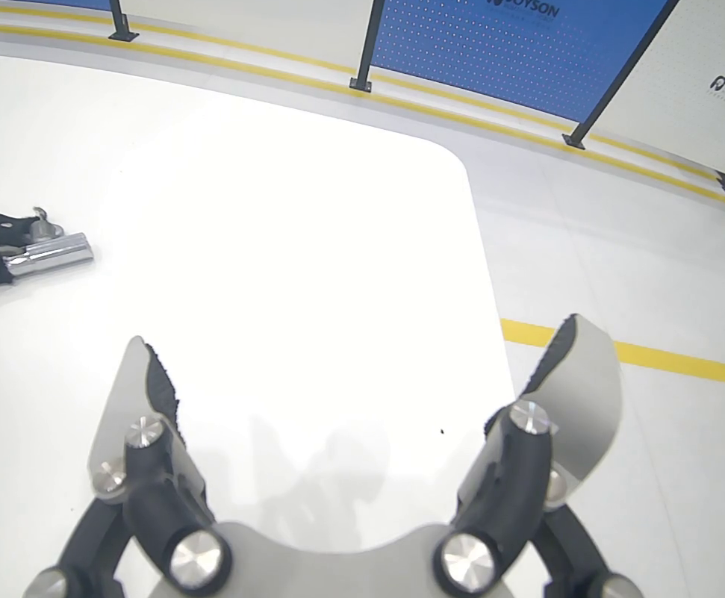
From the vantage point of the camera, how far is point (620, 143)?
2.614m

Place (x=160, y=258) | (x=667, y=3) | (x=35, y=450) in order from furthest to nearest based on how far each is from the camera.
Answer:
(x=667, y=3)
(x=160, y=258)
(x=35, y=450)

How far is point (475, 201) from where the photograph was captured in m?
1.898

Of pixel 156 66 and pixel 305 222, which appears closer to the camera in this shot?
pixel 305 222

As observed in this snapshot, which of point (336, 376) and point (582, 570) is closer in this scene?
point (582, 570)

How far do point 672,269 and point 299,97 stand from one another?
2271 millimetres

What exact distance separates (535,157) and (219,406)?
2607mm

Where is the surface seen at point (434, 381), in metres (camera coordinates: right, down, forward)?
(0.048, 0.055, 0.240)

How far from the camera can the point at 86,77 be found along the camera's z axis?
0.364 m

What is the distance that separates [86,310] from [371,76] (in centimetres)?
272.3

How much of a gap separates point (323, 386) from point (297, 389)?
0.017 m

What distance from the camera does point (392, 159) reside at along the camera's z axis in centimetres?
38.6

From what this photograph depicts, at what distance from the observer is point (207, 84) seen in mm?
2034

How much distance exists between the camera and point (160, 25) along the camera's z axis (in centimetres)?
225.8

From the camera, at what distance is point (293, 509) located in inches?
6.90

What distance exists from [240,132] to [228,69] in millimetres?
2311

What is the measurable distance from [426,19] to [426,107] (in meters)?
0.471

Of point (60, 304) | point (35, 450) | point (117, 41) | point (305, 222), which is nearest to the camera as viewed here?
point (35, 450)

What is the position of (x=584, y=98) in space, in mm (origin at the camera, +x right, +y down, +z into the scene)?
(1417, -1278, 2370)

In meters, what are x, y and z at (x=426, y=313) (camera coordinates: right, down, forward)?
(0.049, 0.011, 0.274)

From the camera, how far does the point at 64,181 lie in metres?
0.274

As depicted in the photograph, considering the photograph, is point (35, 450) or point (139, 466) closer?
point (139, 466)

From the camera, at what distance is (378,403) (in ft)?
0.728
